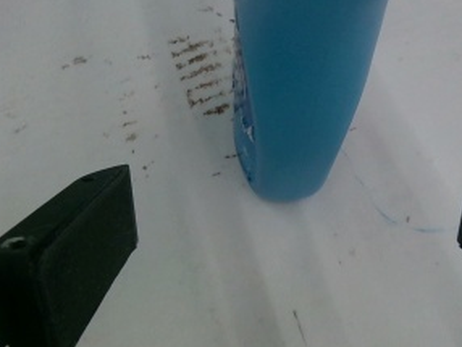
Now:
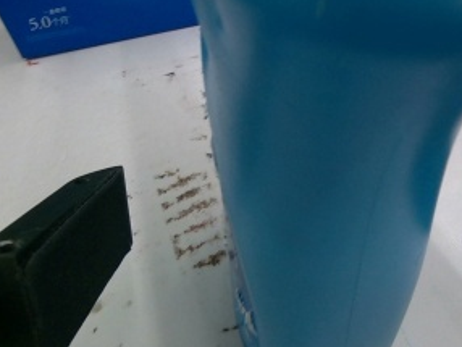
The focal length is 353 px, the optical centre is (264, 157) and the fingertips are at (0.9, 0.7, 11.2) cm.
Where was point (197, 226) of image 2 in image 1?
[206, 84]
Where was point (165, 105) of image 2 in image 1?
out of view
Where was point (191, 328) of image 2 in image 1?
[203, 154]
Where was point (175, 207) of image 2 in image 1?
[187, 68]
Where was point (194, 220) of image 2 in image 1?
[203, 79]
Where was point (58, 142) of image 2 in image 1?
[77, 4]
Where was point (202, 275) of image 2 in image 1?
[210, 120]
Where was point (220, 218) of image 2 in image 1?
[224, 80]
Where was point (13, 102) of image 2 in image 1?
out of view
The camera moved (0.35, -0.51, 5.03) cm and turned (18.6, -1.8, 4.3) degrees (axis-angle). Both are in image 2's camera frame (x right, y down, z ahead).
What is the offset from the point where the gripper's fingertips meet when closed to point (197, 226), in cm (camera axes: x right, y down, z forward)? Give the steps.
Same point in image 1: (206, 84)
Lens distortion: small
With the camera's turn undone = (206, 84) rotated by (-18.6, 1.8, -4.3) degrees = (217, 204)
Parallax in y = 204 - 226 = -22 px
Pixels from centre = 204 - 157 = 47 px
Depth = (focal length * move down - pixels from centre * move ahead) / parallax = (353 * (-0.51) - 47 * 5.03) / (-22) = (-180.03 - 236.41) / (-22) = -416.44 / (-22) = 18.9 cm
Right of the camera = (x - centre x) * depth / focal length = (197 - 264) * 18.9 / 353 = -3.6 cm
Down from the camera = (y - centre y) * depth / focal length = (226 - 157) * 18.9 / 353 = 3.7 cm
Offset = (right, down, depth) - fingertips = (-3.6, 3.7, 18.9) - (0.9, 0.7, 11.2) = (-4.5, 3.0, 7.7) cm
Is that point where the fingertips would close? no
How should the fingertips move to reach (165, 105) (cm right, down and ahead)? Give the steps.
Same point in image 1: out of view, so can't triangulate
Depth ~ 26.3 cm
Right of the camera = (x - centre x) * depth / focal length = (165 - 264) * 26.3 / 353 = -7.4 cm
Down from the camera = (y - centre y) * depth / focal length = (105 - 157) * 26.3 / 353 = -3.9 cm
Offset = (right, down, depth) - fingertips = (-7.4, -3.9, 26.3) - (0.9, 0.7, 11.2) = (-8.3, -4.6, 15.1) cm
Is that point where the fingertips would close? no
